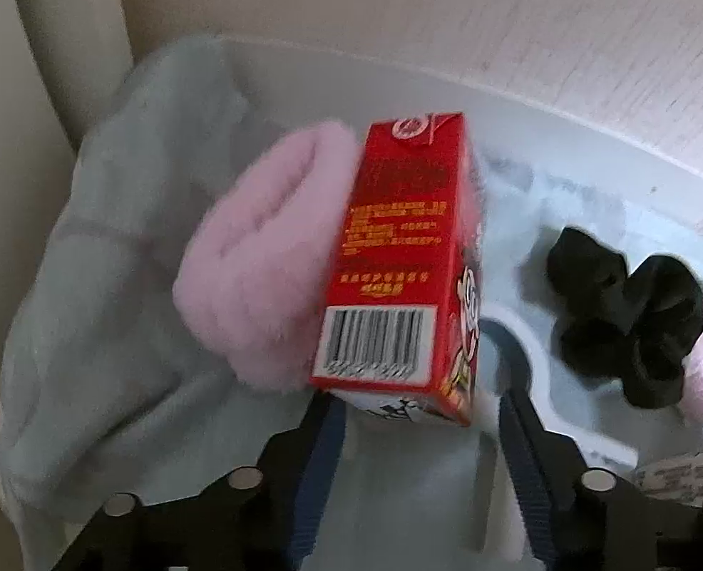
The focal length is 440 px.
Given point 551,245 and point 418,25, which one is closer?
point 418,25

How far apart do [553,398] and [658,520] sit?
0.087m

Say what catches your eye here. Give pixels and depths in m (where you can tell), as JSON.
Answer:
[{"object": "red carton", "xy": [401, 256], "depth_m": 0.105}, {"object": "white table", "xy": [423, 85], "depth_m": 0.165}, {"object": "fluffy pink band", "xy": [258, 271]}, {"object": "black scrunchie", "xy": [623, 314], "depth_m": 0.142}, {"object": "light blue towel", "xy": [88, 248], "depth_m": 0.142}]

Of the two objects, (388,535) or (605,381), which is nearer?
(388,535)

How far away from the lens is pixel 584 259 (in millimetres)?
158

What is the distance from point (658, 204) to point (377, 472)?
18.7 cm

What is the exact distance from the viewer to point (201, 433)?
13.1 centimetres

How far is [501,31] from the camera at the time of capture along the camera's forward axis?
13.6 centimetres

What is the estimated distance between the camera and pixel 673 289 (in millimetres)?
137

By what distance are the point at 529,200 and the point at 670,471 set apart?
0.423 ft

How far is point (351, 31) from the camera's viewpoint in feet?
0.492

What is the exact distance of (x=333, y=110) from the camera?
7.19 inches

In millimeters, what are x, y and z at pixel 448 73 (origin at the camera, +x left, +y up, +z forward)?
(-36, 85, 158)

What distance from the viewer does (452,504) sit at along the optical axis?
0.411 feet

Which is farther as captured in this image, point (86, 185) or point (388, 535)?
point (86, 185)

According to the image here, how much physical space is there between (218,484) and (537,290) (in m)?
0.138

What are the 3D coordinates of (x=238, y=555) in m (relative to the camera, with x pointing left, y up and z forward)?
(0.020, -0.043, 0.060)

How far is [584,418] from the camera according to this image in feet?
0.463
